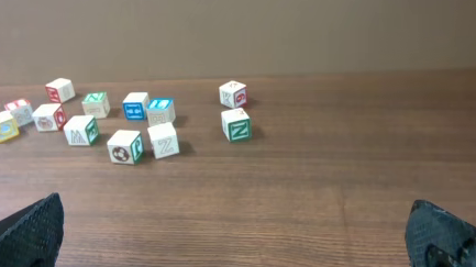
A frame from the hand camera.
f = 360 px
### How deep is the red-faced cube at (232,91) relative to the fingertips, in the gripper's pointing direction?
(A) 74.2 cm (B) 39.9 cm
B

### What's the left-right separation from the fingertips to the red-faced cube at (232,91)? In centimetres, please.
0.7 cm left.

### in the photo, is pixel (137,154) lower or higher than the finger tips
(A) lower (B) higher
B

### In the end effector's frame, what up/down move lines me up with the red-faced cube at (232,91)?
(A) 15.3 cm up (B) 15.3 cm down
B

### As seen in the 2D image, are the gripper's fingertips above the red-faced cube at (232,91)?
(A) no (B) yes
A

